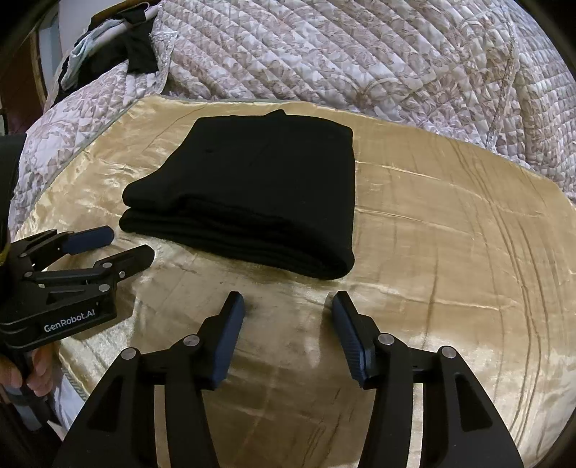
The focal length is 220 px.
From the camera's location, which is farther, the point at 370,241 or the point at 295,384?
the point at 370,241

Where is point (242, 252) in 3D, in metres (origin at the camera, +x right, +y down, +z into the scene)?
(-0.028, 0.007, 0.137)

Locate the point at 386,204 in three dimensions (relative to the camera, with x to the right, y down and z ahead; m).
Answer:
(0.083, -0.032, 0.171)

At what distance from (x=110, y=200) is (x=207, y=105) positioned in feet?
0.945

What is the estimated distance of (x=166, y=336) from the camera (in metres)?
0.107

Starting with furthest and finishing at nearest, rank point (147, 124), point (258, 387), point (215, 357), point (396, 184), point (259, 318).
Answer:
point (147, 124) > point (396, 184) > point (259, 318) > point (258, 387) > point (215, 357)

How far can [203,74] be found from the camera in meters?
0.368

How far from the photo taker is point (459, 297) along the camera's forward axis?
0.363 feet

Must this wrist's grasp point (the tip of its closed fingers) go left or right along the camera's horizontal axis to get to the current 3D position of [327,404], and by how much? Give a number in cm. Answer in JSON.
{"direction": "right", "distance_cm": 1.8}

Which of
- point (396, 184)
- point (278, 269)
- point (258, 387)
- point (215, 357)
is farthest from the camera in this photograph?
point (396, 184)

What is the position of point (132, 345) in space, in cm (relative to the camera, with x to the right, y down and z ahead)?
(-9.5, 6.3, 10.1)

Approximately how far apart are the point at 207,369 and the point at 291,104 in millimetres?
394

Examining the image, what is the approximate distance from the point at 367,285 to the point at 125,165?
0.345 meters

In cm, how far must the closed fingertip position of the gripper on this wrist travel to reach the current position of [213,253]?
6.0

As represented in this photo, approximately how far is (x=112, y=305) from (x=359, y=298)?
5.44 inches

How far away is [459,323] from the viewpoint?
9.9cm

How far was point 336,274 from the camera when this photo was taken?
0.122 meters

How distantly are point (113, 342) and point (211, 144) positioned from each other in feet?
0.634

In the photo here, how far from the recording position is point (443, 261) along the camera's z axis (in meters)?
0.130

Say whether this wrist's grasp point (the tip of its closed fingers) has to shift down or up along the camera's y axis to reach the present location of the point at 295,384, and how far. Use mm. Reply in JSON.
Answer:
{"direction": "down", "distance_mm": 31}

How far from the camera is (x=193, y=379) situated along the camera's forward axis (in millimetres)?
55

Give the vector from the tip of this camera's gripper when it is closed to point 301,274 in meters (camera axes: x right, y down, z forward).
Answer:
(0.008, -0.017, 0.002)

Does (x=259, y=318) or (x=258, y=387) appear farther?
(x=259, y=318)

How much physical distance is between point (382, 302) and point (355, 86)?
1.244 ft

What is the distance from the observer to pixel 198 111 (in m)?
0.353

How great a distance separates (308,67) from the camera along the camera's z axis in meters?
0.321

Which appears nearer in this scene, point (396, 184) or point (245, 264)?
point (245, 264)
